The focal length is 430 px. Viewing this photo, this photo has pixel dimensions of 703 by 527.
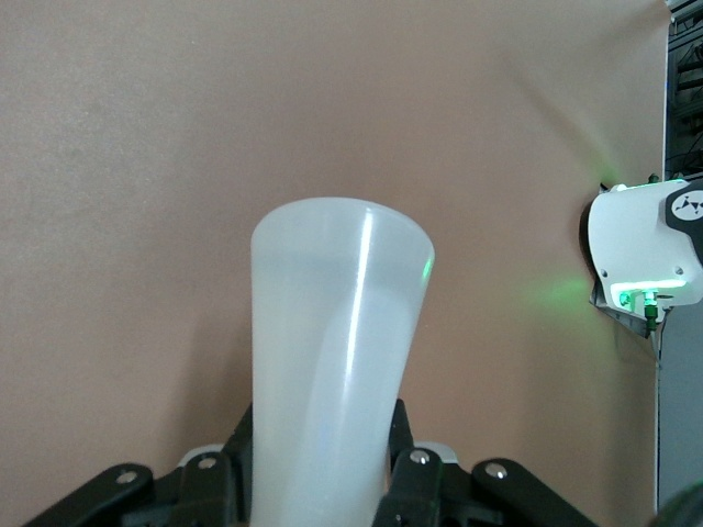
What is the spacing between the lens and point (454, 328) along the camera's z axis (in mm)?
396

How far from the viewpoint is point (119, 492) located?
100 millimetres

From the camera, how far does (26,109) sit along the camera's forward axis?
23.1cm

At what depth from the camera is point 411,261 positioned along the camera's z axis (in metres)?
0.14

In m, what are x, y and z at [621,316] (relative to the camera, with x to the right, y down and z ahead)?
(0.368, 0.071, 0.581)

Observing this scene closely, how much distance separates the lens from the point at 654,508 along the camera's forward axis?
1.873 feet

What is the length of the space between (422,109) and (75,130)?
11.51 inches

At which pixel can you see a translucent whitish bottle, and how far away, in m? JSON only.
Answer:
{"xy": [336, 361], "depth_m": 0.122}

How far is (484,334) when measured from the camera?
0.42m

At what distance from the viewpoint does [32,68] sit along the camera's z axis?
0.23 m

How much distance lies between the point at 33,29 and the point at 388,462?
0.29 metres

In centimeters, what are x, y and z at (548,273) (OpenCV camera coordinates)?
(23.0, 1.0, 50.0)

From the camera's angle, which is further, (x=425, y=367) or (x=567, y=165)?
(x=567, y=165)

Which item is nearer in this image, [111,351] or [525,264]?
[111,351]

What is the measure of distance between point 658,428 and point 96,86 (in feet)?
2.56

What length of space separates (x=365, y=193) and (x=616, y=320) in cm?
43.8

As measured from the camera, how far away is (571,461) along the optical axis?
1.563 ft
